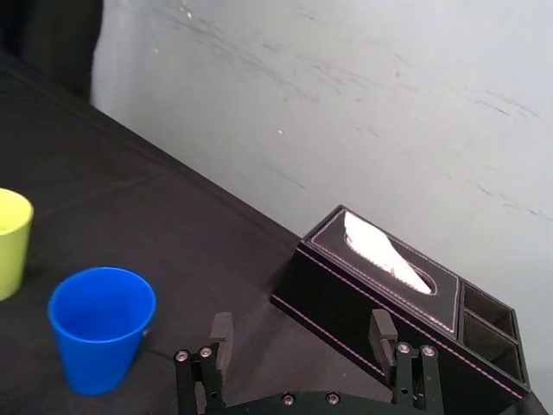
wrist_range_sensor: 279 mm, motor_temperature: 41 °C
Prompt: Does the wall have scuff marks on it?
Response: Yes, there are several scuffs and scratches on the wall.

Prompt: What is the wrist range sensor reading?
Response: The wrist range sensor reads 279 mm.

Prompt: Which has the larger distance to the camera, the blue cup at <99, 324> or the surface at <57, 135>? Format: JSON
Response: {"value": "surface at <57, 135>"}

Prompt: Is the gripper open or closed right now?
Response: It is open.

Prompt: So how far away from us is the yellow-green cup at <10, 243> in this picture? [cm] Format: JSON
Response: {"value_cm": 25.5}

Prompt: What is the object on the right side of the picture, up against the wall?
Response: It is a black tissue box with light stitching and side compartments.

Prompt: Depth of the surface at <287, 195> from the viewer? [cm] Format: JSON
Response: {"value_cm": 81.8}

